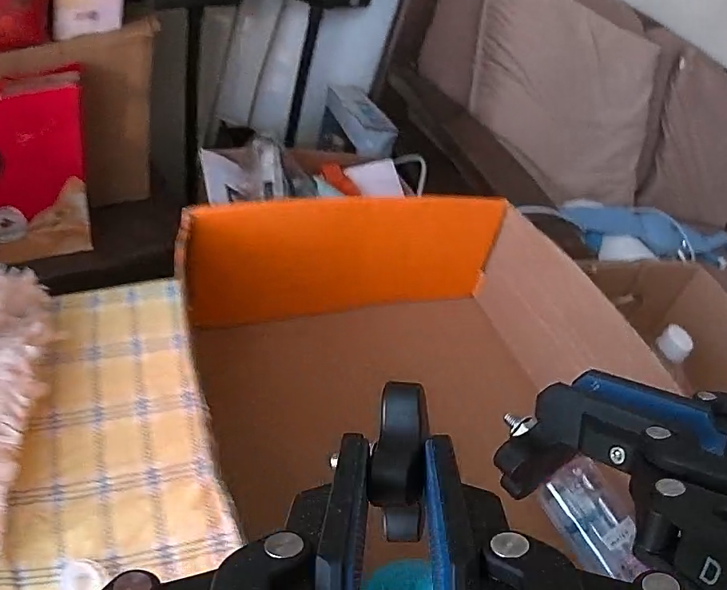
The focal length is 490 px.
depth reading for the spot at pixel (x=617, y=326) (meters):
0.293
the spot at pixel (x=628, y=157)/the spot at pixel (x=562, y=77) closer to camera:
spot at pixel (x=562, y=77)
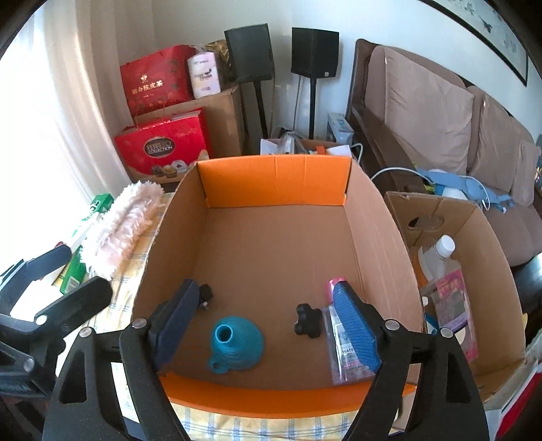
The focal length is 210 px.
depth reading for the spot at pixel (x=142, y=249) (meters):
0.308
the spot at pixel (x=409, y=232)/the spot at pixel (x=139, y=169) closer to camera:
spot at pixel (x=409, y=232)
